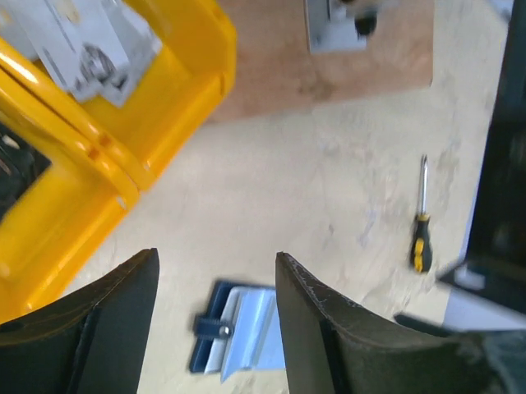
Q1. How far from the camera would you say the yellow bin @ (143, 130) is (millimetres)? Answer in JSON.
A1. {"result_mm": 277}

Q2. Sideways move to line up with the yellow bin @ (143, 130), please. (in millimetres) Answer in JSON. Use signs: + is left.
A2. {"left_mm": 63}

